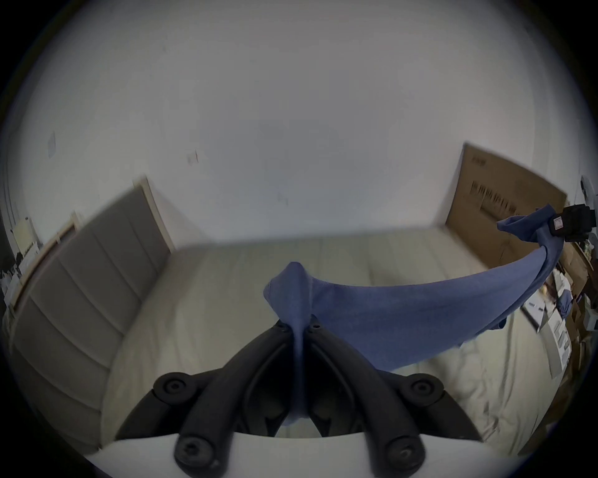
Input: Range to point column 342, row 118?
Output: 0.513 m
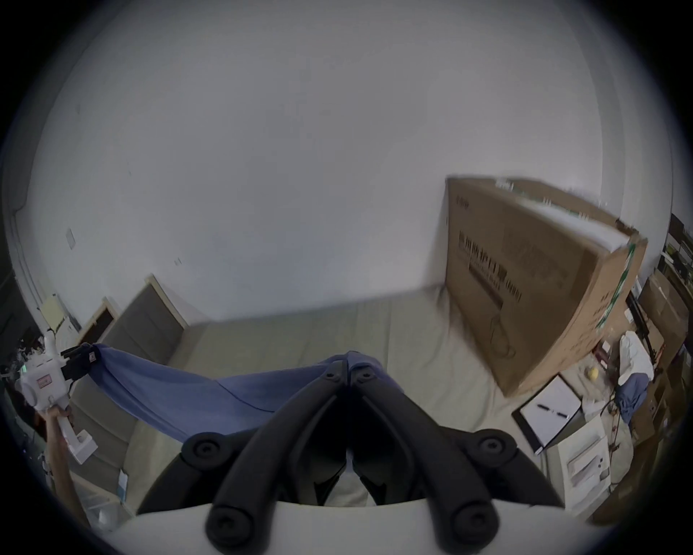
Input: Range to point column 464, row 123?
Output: 0.511 m
